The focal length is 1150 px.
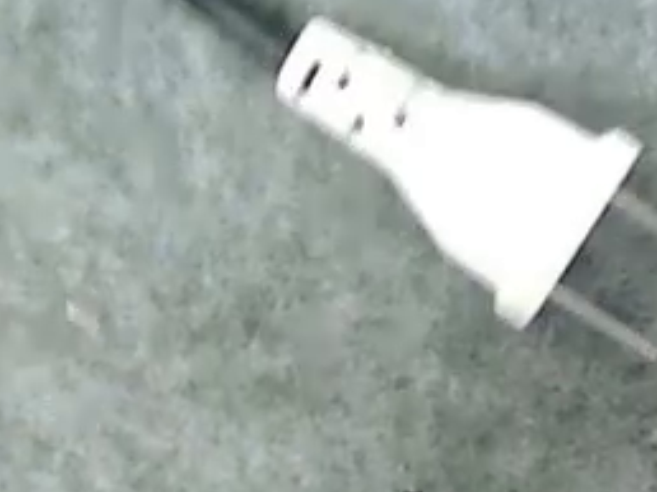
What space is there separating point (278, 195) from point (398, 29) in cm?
2.4

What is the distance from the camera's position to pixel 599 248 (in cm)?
13.7

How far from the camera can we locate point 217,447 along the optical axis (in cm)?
14.2

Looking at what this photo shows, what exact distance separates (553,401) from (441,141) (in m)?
0.035

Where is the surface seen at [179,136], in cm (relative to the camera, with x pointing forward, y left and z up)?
(14.1, 1.7, 1.3)

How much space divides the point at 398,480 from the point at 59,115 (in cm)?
5.9

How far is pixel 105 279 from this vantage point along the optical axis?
143 mm

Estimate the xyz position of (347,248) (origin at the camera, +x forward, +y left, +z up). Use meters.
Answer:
(0.140, -0.002, 0.000)

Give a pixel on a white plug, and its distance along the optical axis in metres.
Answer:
(482, 182), 0.127 metres

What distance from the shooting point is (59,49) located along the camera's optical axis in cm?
14.2

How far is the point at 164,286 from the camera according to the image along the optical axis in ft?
0.466

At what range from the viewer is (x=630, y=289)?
13.7cm

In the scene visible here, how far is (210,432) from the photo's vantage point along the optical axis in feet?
0.467

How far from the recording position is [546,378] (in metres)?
0.138

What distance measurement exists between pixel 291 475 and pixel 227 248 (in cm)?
2.9
